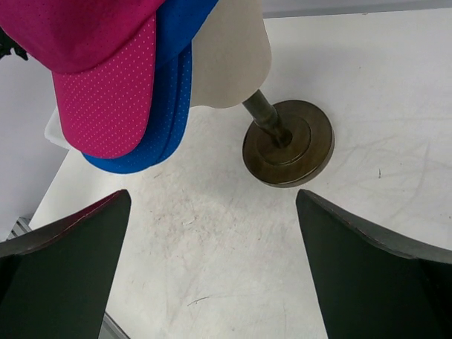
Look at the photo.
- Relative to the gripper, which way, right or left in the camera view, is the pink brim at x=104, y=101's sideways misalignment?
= left
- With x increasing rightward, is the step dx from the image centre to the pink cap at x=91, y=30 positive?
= no
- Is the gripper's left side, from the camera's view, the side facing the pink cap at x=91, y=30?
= yes
